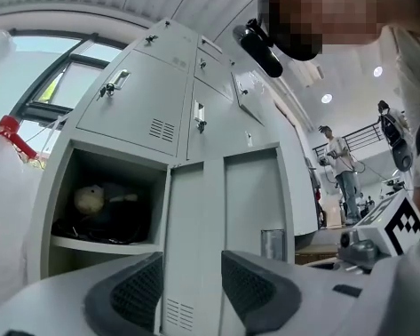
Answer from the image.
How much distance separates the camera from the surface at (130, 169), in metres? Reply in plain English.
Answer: From the viewpoint of this photo, the surface at (130, 169) is 0.336m away.
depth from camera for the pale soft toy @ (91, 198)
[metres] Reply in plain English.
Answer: The pale soft toy @ (91, 198) has a depth from the camera of 0.301m.
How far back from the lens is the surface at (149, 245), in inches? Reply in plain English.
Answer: The surface at (149, 245) appears at a camera distance of 11.7in.
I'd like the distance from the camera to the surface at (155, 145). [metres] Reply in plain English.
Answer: The camera is separated from the surface at (155, 145) by 0.325m.
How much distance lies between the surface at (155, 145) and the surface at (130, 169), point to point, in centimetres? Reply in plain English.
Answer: The Euclidean distance from the surface at (155, 145) to the surface at (130, 169) measures 10.2cm.
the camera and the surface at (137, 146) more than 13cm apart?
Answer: Yes.
